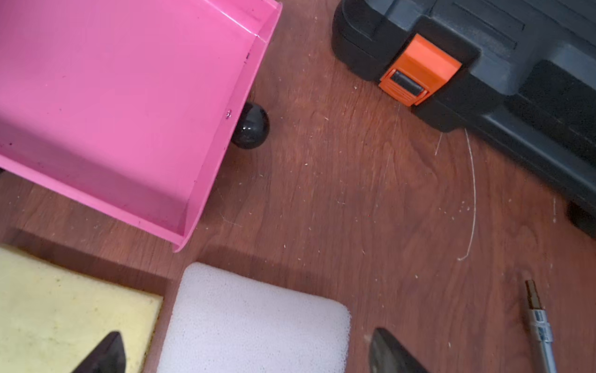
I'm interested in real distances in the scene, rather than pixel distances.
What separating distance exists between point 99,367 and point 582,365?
13.76 inches

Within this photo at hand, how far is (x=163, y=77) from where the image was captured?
0.656 ft

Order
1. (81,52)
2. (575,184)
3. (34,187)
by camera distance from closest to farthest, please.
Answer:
(81,52) → (34,187) → (575,184)

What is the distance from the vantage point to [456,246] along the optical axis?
0.28 metres

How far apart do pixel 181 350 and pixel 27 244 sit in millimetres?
129

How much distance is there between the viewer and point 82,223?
0.21 m

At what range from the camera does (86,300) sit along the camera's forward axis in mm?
184

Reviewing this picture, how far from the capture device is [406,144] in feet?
0.94

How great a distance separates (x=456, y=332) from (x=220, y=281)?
0.18 m

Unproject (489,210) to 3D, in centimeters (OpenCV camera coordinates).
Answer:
(15.7, 1.7, 29.5)

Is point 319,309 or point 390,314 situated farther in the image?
point 390,314

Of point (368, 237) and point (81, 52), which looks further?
point (368, 237)

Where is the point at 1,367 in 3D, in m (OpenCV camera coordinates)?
(-0.174, 0.099, 0.165)

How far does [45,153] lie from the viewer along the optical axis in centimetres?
15.8

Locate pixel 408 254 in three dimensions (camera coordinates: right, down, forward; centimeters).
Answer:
(8.4, 4.9, 26.8)

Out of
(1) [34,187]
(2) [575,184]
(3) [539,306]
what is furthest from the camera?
(3) [539,306]

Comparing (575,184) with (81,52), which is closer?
(81,52)

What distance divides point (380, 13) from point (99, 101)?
19.2 centimetres

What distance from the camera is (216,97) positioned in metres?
0.22

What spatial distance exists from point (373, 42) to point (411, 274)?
6.55 inches

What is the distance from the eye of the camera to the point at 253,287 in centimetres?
21.1

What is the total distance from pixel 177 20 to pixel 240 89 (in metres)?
0.06

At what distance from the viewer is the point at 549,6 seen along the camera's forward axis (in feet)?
0.82
